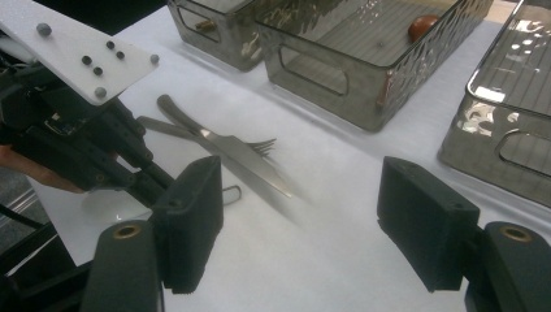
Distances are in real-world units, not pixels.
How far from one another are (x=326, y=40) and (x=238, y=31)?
0.12 metres

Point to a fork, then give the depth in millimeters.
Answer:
(264, 146), 282 millimeters

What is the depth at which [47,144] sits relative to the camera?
0.564 feet

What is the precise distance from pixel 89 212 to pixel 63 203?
3.7 centimetres

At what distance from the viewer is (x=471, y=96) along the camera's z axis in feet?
0.61

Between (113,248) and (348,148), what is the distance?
233 millimetres

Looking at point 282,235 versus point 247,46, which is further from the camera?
point 247,46

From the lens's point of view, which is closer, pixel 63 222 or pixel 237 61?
pixel 63 222

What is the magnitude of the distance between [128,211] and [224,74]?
0.660 ft

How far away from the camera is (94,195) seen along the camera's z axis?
0.28 metres

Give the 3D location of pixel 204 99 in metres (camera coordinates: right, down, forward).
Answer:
(-0.086, -0.069, 0.343)

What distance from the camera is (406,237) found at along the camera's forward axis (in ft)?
0.28

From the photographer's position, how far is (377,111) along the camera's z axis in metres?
0.25

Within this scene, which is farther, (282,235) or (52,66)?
(282,235)

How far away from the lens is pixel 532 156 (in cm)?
19.2

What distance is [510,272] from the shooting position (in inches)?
2.09

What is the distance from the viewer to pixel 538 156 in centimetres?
19.0

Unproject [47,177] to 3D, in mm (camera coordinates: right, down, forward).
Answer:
(-148, 14, 182)
